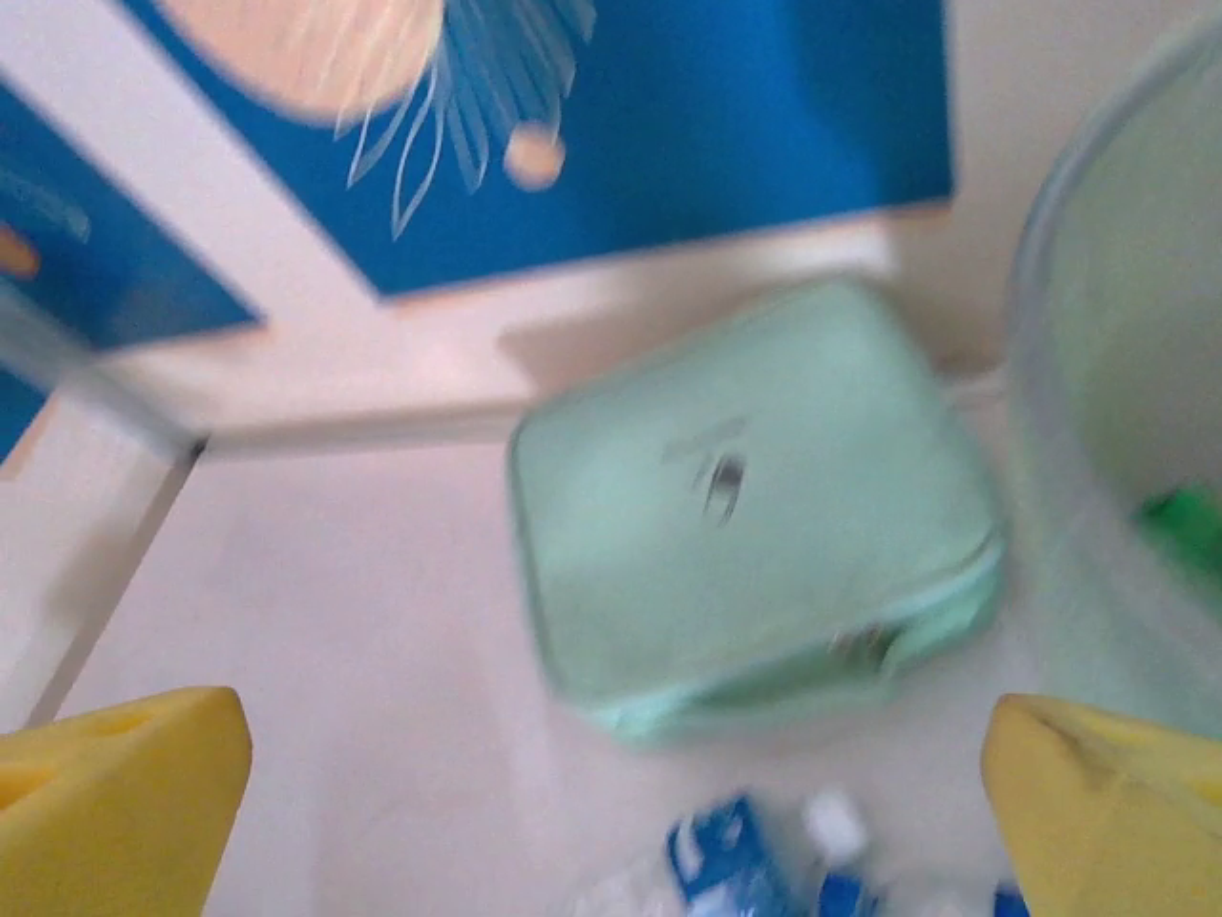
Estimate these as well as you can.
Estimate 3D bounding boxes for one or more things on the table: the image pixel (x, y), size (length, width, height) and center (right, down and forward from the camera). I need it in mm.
mint green zippered case: [776, 512]; [250, 227, 92]; [81, 42, 448] mm

